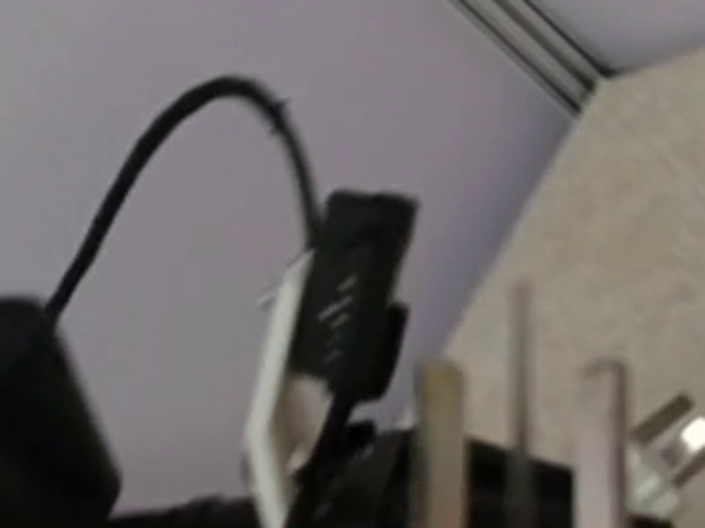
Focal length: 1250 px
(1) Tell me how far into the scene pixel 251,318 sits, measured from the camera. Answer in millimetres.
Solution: about 847 mm
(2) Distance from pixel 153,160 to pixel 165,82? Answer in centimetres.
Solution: about 5.4 cm
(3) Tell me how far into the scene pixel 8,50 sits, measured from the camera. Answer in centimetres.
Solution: about 78.7 cm
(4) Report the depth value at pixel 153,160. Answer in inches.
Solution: about 32.5 in
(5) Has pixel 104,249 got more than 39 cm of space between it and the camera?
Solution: yes
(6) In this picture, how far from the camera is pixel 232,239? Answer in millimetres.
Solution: about 845 mm
